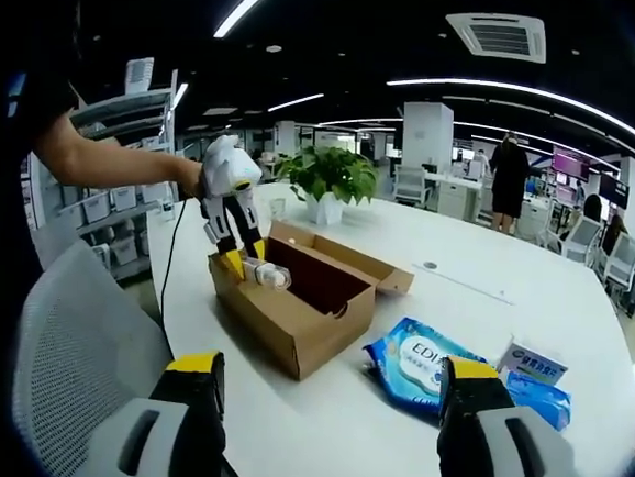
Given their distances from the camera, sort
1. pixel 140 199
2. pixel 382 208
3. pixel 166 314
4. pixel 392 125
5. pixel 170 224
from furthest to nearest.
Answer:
pixel 392 125 > pixel 140 199 > pixel 382 208 > pixel 170 224 > pixel 166 314

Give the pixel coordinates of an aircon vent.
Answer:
[500, 34]

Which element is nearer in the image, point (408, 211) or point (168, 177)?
point (168, 177)

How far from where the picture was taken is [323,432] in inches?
7.76

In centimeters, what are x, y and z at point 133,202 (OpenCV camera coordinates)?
(-182.1, -37.2, 174.6)

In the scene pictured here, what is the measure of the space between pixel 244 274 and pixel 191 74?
4.18 metres

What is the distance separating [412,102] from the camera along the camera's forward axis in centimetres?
475.4

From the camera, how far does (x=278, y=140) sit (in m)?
5.55

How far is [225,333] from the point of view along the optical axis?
0.35 meters

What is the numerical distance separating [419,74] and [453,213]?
271.6cm

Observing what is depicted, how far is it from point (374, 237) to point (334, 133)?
18.268 ft

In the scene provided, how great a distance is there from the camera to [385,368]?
0.821 feet

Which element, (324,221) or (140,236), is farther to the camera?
(140,236)

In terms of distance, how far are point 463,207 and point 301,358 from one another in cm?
321.0

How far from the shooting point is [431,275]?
0.52 meters

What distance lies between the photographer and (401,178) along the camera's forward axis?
3.28 meters

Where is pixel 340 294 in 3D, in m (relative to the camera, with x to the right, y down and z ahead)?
(0.038, 0.093, 0.382)

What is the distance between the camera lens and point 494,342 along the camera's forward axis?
11.42 inches
